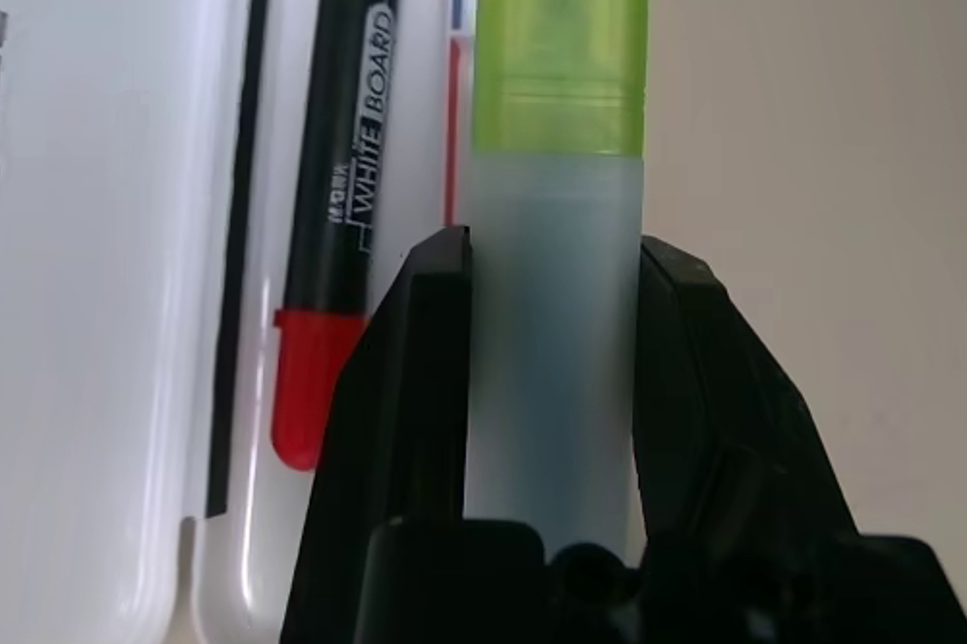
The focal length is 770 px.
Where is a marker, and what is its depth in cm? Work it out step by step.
Location: (322, 322)
Edge pixels: (299, 183), (376, 193)
Size in pixels = √((376 - 299)² + (193 - 183)²) = 78 px
Physical size ≈ 1.7 cm
Depth = focal length · physical size / size in pixels = 770 · 1.7 / 78 = 16.8 cm
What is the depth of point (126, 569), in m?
0.152
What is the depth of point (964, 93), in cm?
16.4
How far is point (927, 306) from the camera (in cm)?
15.7
